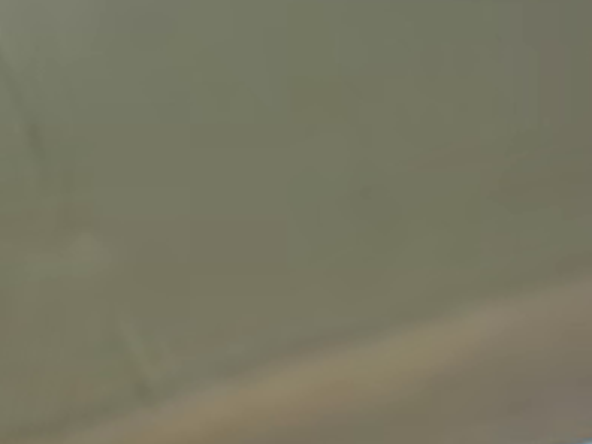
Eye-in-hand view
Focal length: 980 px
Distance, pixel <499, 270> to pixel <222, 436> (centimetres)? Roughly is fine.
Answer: Straight line: 19 centimeters.
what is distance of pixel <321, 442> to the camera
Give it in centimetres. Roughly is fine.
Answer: Its depth is about 53 centimeters.
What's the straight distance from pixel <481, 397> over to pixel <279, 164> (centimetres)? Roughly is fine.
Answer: Looks like 17 centimeters.
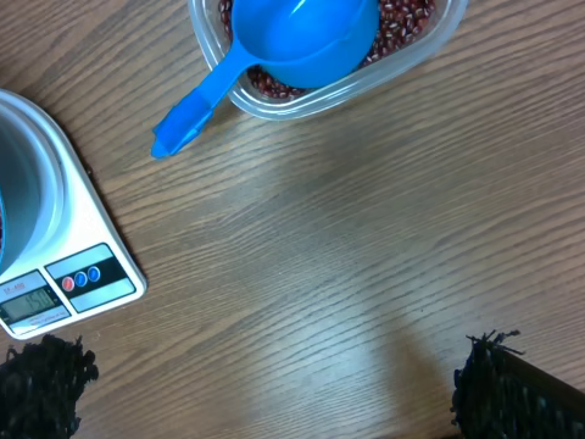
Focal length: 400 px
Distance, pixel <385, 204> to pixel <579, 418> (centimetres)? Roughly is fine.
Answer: Straight line: 28 centimeters.
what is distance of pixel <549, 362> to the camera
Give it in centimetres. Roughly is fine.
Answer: Its depth is about 37 centimeters.
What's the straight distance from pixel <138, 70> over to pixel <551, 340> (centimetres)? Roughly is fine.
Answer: Looks like 43 centimeters.
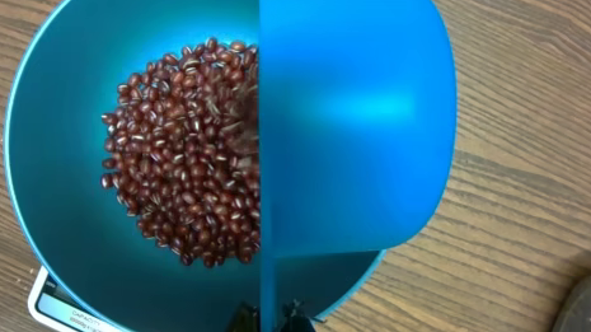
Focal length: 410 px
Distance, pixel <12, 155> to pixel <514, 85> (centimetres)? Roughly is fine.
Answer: Straight line: 29 centimeters.
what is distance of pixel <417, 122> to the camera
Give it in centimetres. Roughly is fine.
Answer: Its depth is about 10 centimeters.
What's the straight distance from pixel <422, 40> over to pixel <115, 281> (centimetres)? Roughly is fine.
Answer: Looks like 16 centimeters.
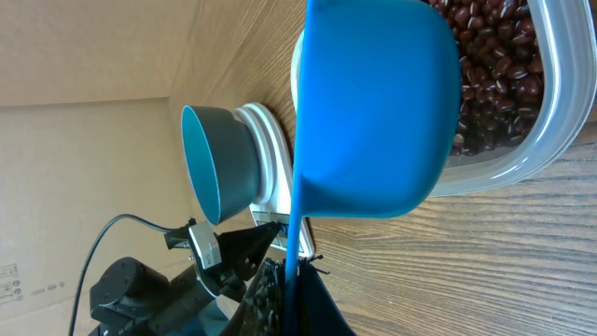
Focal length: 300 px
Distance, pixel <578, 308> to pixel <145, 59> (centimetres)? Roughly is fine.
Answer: Straight line: 85 centimeters.
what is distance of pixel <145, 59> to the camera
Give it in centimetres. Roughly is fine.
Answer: Its depth is about 74 centimeters.
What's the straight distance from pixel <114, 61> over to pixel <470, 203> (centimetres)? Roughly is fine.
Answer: Looks like 79 centimeters.
